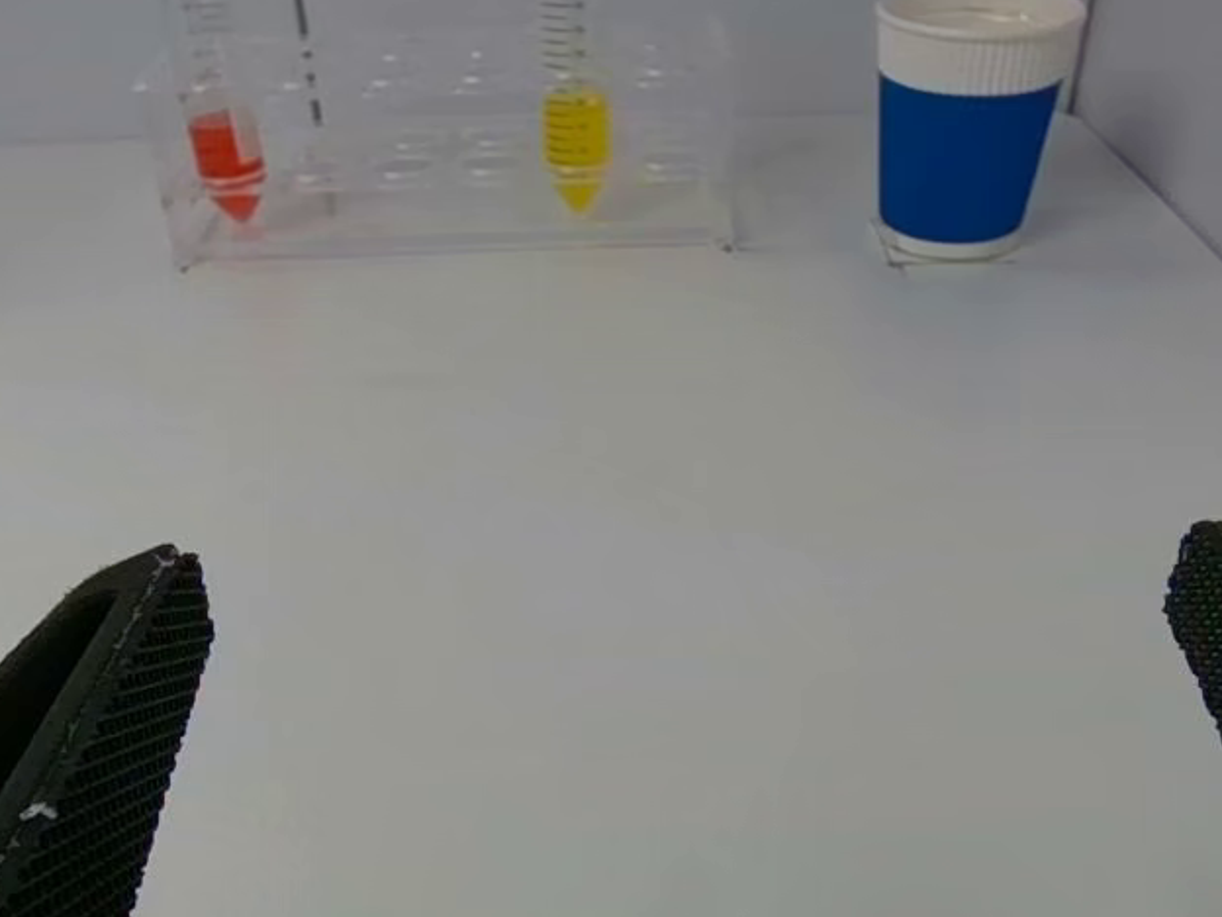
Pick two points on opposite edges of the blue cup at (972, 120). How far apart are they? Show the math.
Actual span ≈ 6.2 cm
Edge pixels: (880, 120), (1048, 120)
Span in pixels = 1048 − 880 = 168 px
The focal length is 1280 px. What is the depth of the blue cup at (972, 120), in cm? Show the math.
Depth = focal length × actual span ÷ span in pixels = 1280 × 6.2 ÷ 168 = 47.2 cm
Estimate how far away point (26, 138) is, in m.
0.675
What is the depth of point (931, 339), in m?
0.460
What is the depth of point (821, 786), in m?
0.287
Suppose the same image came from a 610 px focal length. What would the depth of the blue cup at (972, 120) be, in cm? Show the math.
Depth = focal length × actual span ÷ span in pixels = 610 × 6.2 ÷ 168 = 22.5 cm
